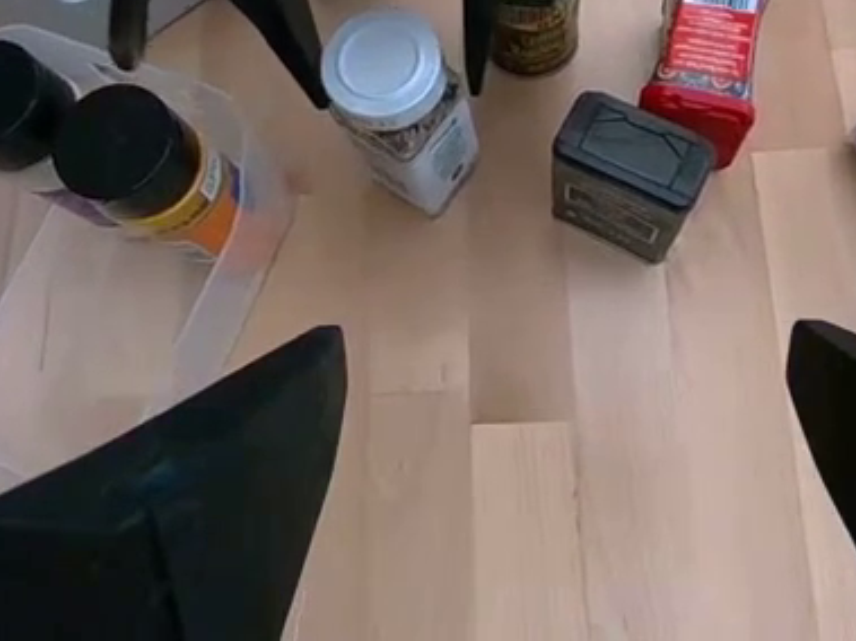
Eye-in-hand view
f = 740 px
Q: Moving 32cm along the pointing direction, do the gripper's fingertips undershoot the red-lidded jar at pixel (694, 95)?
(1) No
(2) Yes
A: (1) No
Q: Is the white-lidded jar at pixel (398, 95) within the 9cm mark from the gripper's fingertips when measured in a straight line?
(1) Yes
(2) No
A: (2) No
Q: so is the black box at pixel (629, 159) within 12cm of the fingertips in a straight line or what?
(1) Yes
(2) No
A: (2) No
